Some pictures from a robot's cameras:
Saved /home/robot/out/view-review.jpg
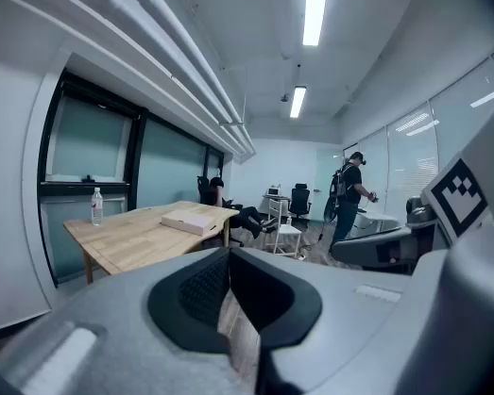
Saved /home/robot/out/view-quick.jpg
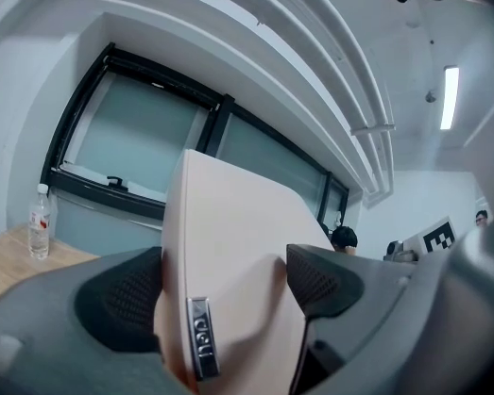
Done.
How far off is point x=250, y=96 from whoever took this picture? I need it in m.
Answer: 0.83 m
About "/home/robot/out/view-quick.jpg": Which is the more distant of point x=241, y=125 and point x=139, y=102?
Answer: point x=241, y=125
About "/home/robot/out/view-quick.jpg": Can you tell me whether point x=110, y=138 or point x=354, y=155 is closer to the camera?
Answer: point x=110, y=138
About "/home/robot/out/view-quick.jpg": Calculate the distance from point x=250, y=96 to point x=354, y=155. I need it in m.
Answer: 1.56 m
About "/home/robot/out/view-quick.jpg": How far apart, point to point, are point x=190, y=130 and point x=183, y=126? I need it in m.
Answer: 0.05 m
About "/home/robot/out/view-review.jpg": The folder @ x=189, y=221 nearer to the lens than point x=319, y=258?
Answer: yes
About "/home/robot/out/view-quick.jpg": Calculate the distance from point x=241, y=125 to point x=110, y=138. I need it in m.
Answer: 0.95 m
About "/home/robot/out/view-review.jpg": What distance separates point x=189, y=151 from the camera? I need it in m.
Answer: 2.28 m
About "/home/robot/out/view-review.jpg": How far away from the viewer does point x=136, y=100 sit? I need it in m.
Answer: 0.95 m
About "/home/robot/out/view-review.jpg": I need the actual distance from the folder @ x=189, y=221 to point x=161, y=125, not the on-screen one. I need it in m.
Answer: 1.45 m
